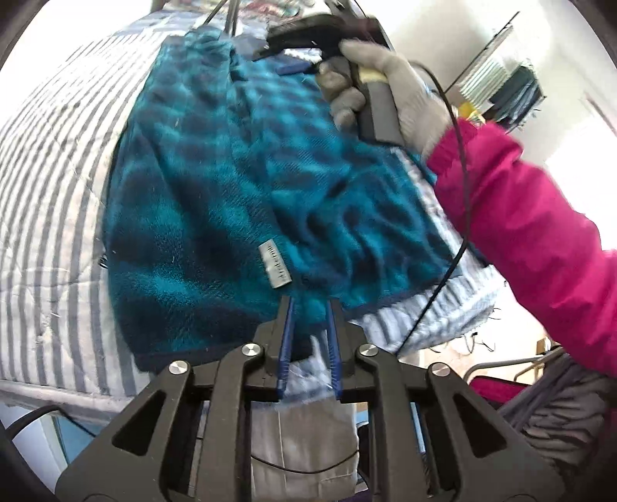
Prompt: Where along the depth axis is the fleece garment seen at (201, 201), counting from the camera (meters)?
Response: It's roughly 0.162 meters from the lens.

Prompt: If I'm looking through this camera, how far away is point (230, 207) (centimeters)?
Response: The camera is 16.8 centimeters from point (230, 207).

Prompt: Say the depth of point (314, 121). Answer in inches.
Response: Roughly 12.7 inches.

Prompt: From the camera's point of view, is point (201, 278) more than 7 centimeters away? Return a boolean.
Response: True

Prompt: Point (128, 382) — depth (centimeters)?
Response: It's about 10.0 centimeters away.

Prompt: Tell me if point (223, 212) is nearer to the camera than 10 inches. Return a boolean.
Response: True

